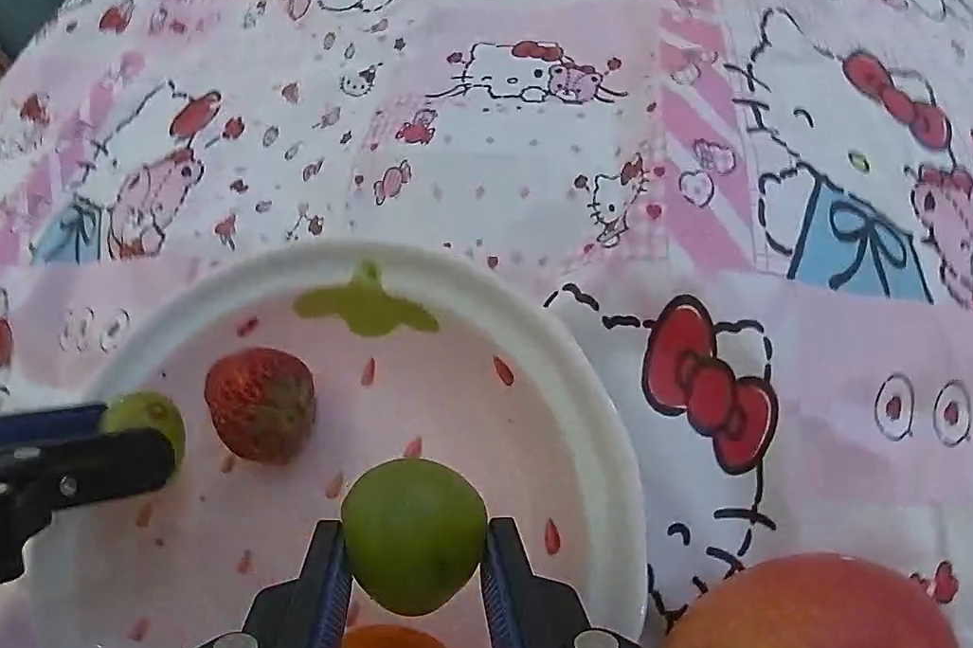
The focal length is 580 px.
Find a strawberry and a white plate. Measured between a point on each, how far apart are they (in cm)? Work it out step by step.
Strawberry: at (261, 403), depth: about 16.8 cm
White plate: at (135, 582), depth: about 18.5 cm
Gap across the image: about 8.6 cm
Depth gap = 18.5 - 16.8 = 1.7 cm
Straight-line distance = sqrt(gap across the image^2 + depth gap^2) = sqrt(8.6^2 + 1.7^2) = 8.8 cm
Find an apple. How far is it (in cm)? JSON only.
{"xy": [852, 629], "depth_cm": 7.4}
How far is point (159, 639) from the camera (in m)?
0.174
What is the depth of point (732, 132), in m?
0.159
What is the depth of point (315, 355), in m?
0.197
